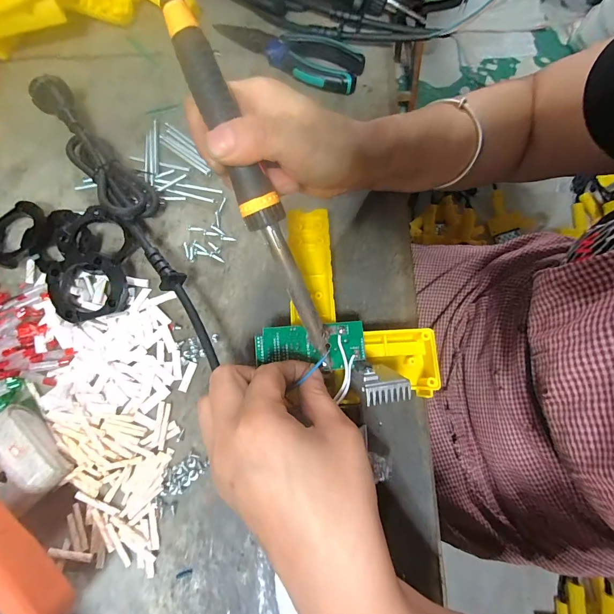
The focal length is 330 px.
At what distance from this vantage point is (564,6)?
1.495 m

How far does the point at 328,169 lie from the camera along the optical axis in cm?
19.4

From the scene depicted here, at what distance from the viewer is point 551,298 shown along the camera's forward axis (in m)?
0.257

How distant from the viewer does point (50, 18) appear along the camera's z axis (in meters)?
0.312

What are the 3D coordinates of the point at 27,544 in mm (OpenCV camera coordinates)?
(-165, 140, 193)

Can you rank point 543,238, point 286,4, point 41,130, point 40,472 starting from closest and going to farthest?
point 40,472 < point 41,130 < point 286,4 < point 543,238

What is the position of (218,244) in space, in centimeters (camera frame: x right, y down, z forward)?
(-7.7, -5.5, 28.6)

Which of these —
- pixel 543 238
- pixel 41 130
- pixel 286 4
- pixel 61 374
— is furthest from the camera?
pixel 543 238

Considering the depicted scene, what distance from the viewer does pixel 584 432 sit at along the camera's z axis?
221 mm

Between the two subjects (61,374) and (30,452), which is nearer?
(30,452)

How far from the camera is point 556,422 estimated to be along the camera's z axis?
0.792ft

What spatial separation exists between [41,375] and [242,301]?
161 mm

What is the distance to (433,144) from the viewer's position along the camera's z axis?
247 millimetres

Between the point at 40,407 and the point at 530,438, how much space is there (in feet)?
1.437

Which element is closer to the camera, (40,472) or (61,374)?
(40,472)

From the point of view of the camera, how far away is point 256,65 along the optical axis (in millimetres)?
351

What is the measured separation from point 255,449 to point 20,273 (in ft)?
0.892

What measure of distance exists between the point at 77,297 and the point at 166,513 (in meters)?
0.180

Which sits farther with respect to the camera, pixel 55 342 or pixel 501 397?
pixel 501 397

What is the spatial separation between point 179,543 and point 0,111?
16.68 inches

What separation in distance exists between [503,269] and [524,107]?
0.202m

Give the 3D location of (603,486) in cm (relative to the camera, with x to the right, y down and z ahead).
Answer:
(18.6, 11.3, 20.6)

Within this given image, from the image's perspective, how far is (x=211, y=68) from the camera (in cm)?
16.8
